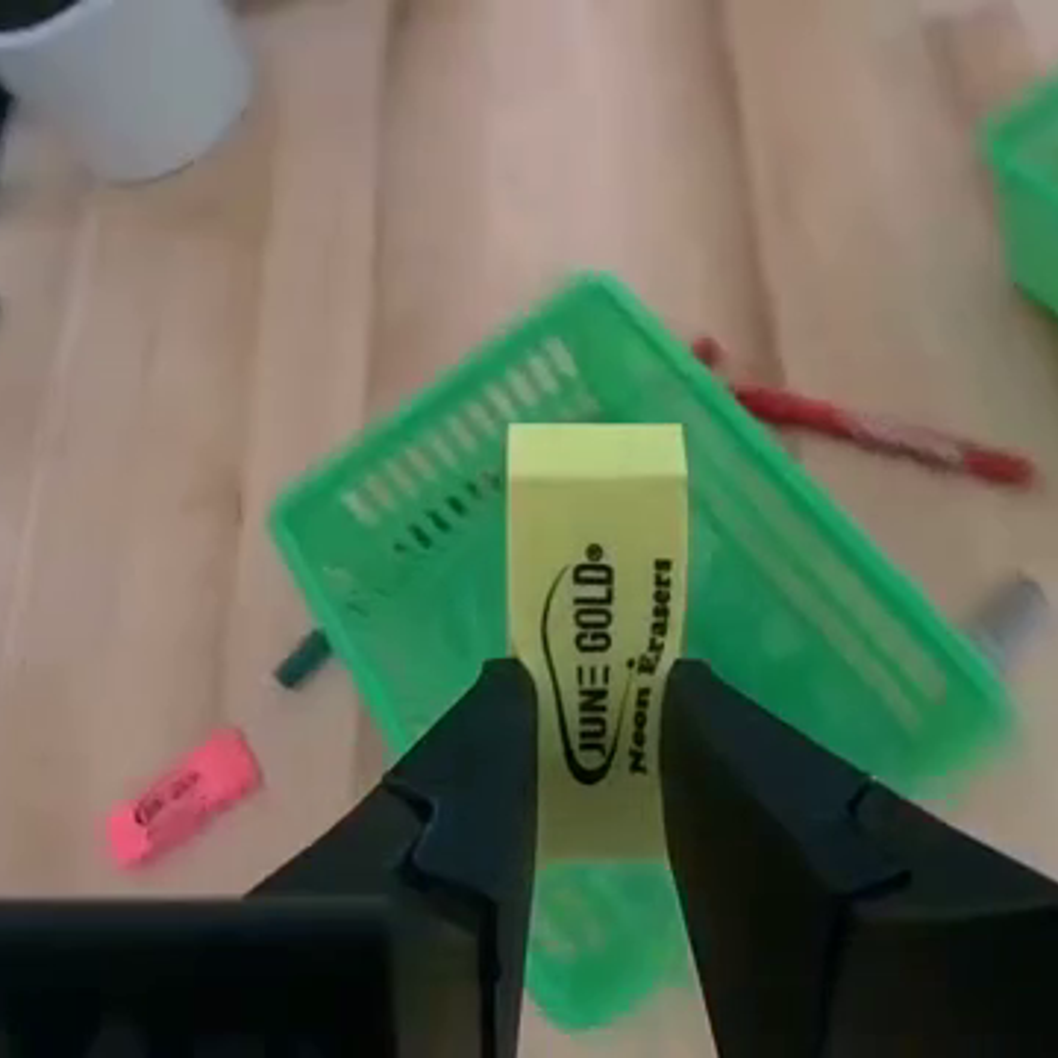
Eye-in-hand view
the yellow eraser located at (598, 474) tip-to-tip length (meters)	0.047
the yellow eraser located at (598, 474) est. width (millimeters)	18
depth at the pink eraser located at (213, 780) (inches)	11.3
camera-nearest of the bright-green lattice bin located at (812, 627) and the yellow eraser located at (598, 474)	yellow eraser
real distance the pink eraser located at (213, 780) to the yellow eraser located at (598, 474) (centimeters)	22.7
